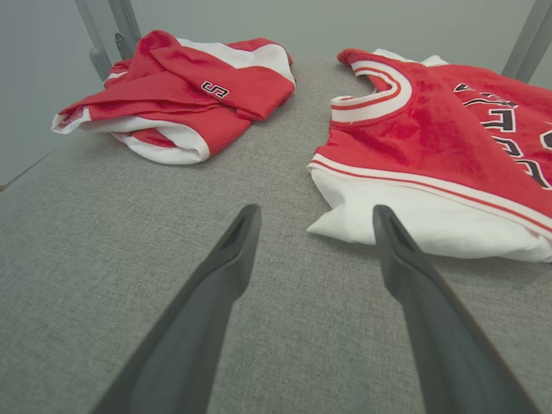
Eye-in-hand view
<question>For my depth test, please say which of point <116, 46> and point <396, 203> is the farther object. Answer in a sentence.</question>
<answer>It's point <116, 46>.</answer>
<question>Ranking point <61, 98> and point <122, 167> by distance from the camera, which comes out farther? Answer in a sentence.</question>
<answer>My answer is point <61, 98>.</answer>
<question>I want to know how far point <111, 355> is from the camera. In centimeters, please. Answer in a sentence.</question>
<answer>The camera is 13.9 centimeters from point <111, 355>.</answer>
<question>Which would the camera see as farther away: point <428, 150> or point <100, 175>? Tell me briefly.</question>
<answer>Point <100, 175>, by depth.</answer>
